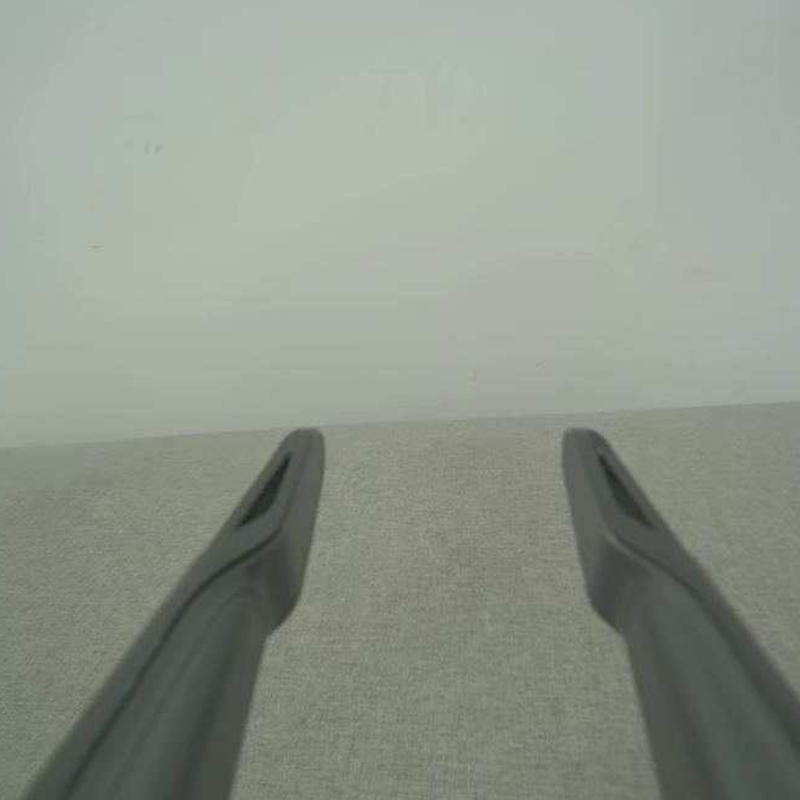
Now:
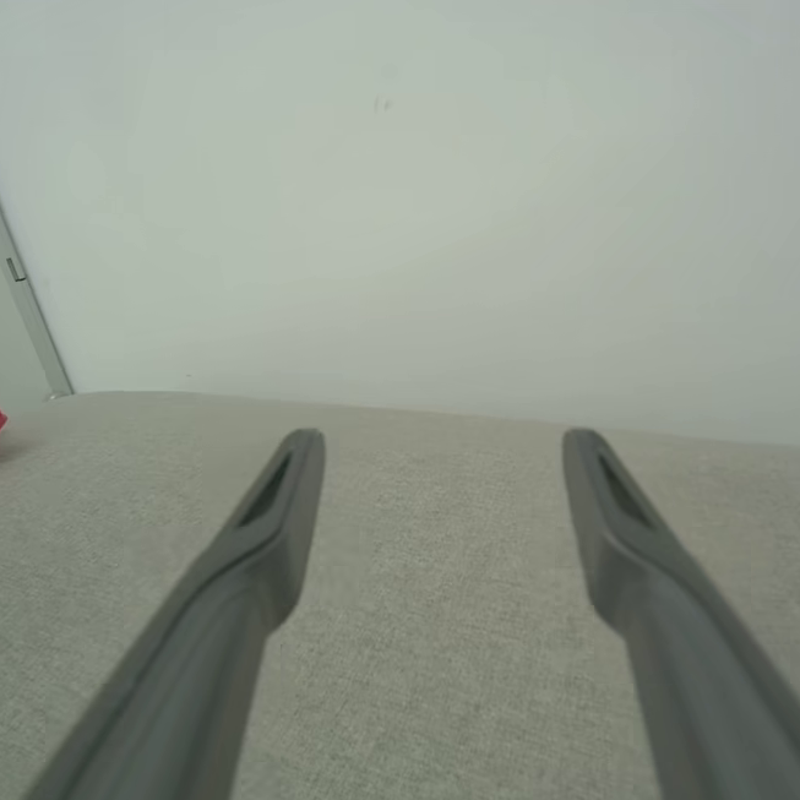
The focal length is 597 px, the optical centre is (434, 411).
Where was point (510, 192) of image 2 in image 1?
[287, 220]
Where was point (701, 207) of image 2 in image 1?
[453, 222]
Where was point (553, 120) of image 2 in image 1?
[314, 153]
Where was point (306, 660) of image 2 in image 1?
[93, 661]
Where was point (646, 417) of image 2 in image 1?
[442, 410]
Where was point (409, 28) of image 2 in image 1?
[169, 74]
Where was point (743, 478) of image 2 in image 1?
[493, 444]
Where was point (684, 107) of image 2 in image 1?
[423, 137]
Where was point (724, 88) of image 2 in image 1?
[453, 119]
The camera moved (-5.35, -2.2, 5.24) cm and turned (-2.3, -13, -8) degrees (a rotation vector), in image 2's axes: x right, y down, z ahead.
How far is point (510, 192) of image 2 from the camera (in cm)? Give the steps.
Same point in image 1: (287, 220)
Lens distortion: small
With the camera's turn undone = (287, 220) rotated by (2.3, 13, 8) degrees = (453, 189)
Parallax in x = 453 − 510 = -57 px
Pixels from centre = 453 − 434 = 19 px
Depth = (focal length × move right − pixels from centre × move ahead) ÷ parallax = (597 × (-5.35) − 19 × 5.24) ÷ (-57) = (-3193.95 − 99.56) ÷ (-57) = -3293.51 ÷ (-57) = 57.8 cm
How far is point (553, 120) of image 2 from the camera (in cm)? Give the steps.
Same point in image 1: (314, 153)
Lens distortion: small
With the camera's turn undone = (314, 153) rotated by (2.3, 13, 8) degrees = (488, 123)
Parallax in x = 488 − 553 = -65 px
Pixels from centre = 488 − 434 = 54 px
Depth = (focal length × move right − pixels from centre × move ahead) ÷ parallax = (597 × (-5.35) − 54 × 5.24) ÷ (-65) = (-3193.95 − 282.96) ÷ (-65) = -3476.91 ÷ (-65) = 53.5 cm
